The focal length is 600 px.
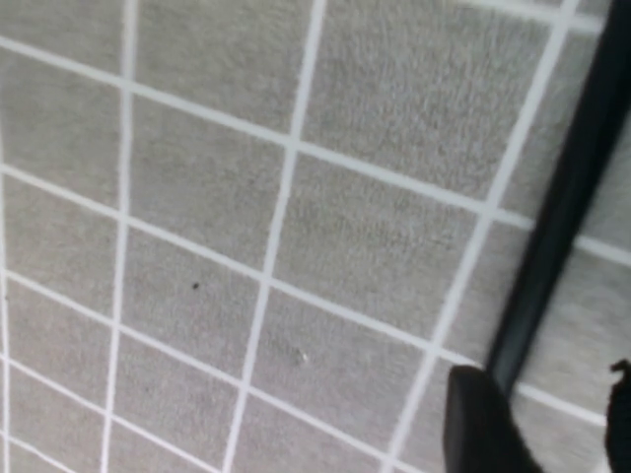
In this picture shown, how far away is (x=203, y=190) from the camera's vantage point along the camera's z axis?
0.20 metres

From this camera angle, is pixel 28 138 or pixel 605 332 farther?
pixel 28 138

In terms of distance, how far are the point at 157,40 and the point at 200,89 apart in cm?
2.1

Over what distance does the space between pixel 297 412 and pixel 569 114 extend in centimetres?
13.2

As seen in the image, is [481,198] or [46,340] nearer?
[481,198]

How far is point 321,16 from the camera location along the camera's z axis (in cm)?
16.8

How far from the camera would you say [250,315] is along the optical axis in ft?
0.69

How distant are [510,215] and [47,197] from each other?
0.17m

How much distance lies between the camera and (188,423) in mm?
242

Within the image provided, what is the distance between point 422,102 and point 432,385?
0.09 meters

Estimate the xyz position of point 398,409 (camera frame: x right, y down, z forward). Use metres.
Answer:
(0.028, 0.053, 0.198)

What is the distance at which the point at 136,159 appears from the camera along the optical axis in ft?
0.67

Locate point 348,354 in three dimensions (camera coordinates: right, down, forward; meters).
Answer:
(0.012, 0.035, 0.199)

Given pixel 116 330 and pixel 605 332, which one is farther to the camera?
pixel 116 330

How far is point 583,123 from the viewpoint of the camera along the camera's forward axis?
0.483 ft

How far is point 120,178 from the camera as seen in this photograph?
8.31 inches

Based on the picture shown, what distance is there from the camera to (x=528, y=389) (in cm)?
17.5

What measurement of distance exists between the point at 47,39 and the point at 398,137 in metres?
0.13

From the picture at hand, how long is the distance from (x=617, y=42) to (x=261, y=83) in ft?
0.31

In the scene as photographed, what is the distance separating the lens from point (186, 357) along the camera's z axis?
0.23 metres

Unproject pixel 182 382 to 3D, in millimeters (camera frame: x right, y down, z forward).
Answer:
(-51, 52, 235)
